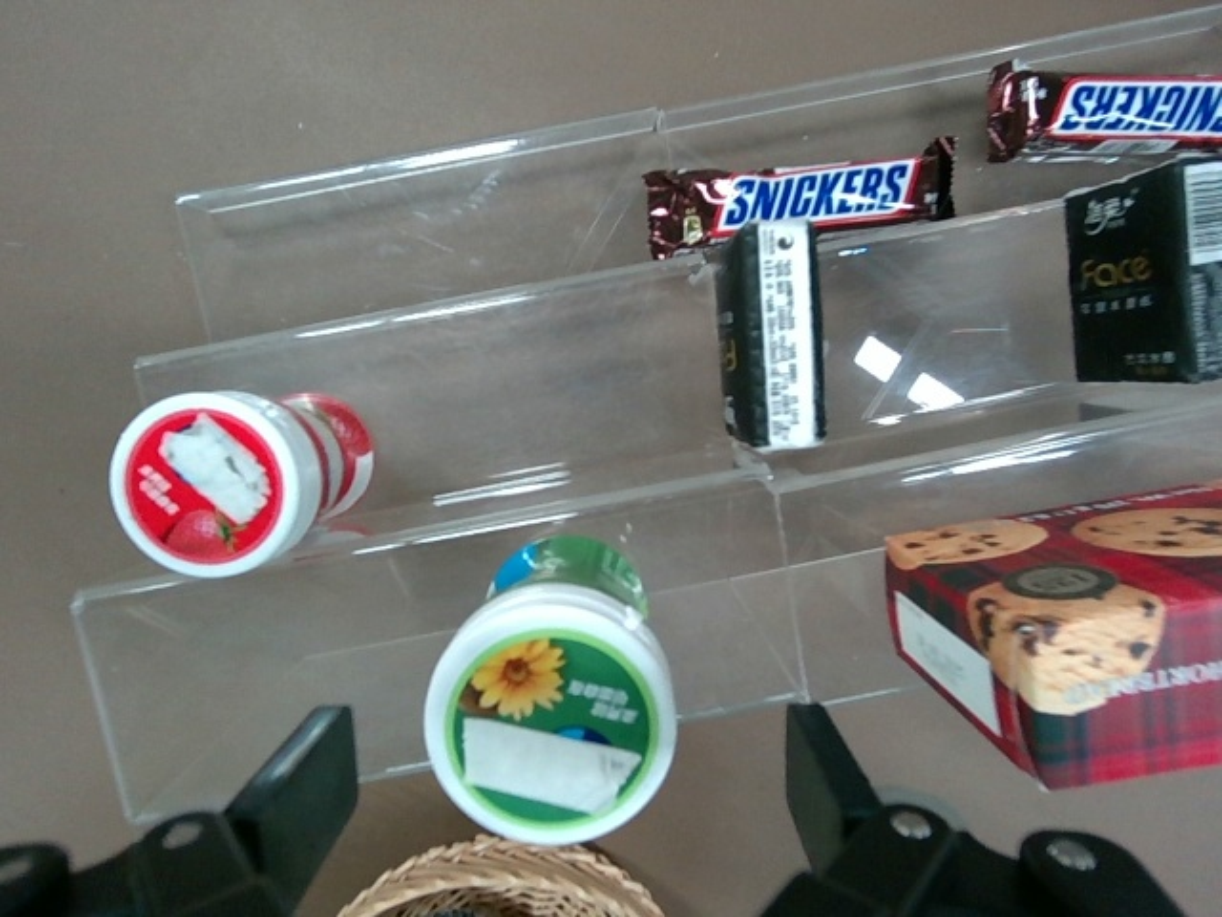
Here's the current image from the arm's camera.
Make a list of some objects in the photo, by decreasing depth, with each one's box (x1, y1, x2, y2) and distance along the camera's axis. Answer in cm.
- clear acrylic tiered shelf: [73, 8, 1222, 821], 37.6 cm
- Snickers candy bar: [643, 138, 955, 260], 33.4 cm
- Snickers candy bar: [987, 61, 1222, 162], 32.7 cm
- black small box: [1064, 159, 1222, 382], 24.9 cm
- red white round container: [109, 392, 374, 577], 21.0 cm
- red cookie box: [886, 481, 1222, 789], 15.8 cm
- green white round container: [424, 535, 678, 844], 15.5 cm

